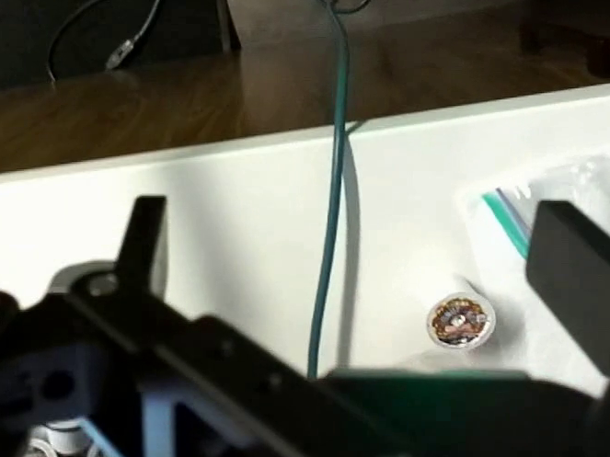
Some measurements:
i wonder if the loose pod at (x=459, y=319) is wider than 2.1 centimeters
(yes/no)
yes

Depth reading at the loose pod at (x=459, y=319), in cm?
49.8 centimeters.

